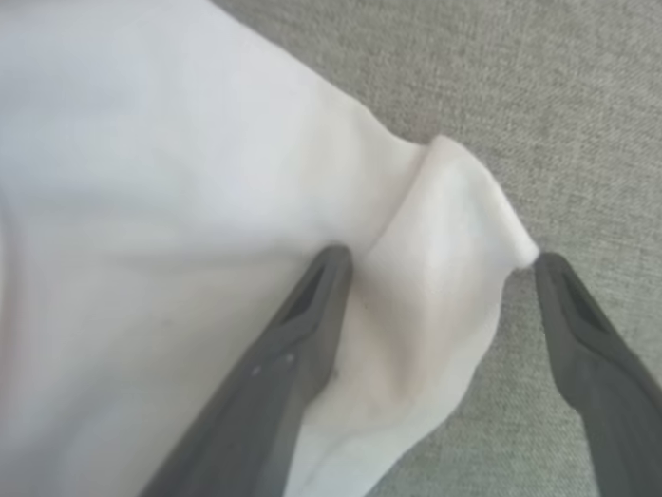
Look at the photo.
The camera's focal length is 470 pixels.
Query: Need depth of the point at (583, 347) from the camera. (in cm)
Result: 7.3
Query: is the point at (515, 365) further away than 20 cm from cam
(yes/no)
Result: No.
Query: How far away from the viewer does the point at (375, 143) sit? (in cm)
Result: 9.3
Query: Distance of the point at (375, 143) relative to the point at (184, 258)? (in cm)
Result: 4.2
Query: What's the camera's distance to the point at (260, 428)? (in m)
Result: 0.072
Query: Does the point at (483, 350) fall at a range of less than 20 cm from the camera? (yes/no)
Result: Yes.
